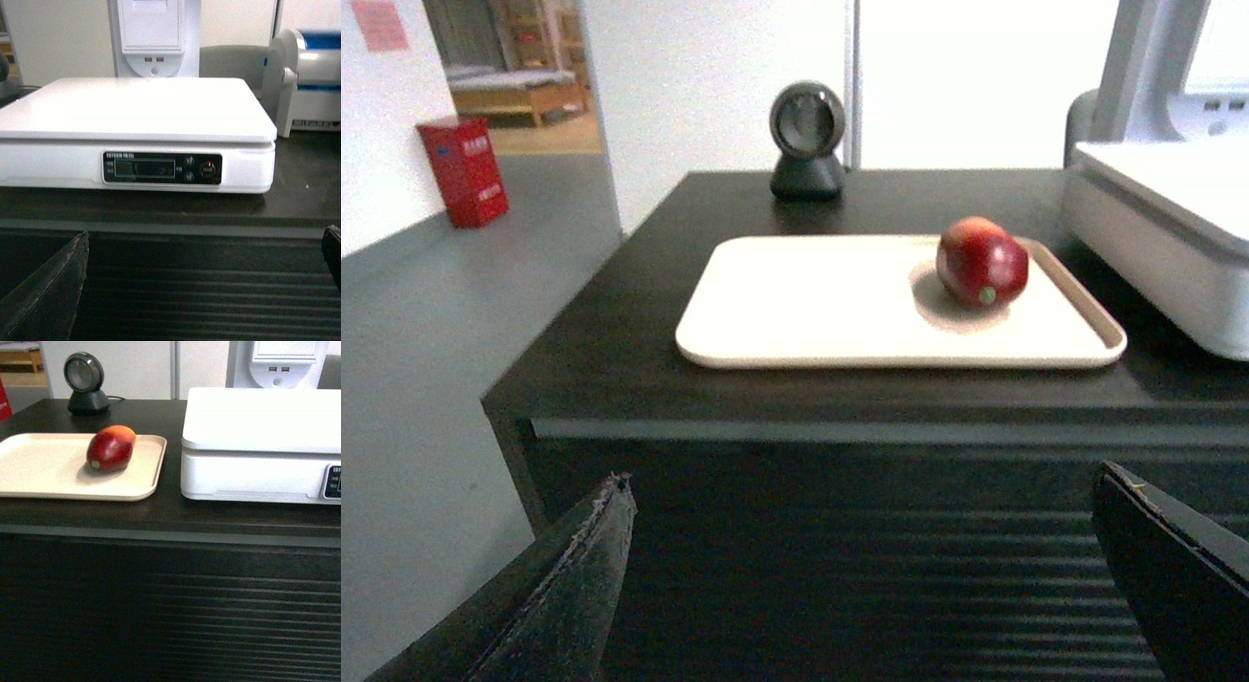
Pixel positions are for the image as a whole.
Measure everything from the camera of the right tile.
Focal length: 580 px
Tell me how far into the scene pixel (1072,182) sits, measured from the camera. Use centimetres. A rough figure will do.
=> 54 cm
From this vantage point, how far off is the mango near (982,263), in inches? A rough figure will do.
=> 16 in
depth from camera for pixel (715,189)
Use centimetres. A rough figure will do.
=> 79 cm
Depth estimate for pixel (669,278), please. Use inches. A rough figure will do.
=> 21 in
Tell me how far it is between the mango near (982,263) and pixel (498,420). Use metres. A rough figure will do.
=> 0.35 m
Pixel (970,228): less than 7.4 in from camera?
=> no
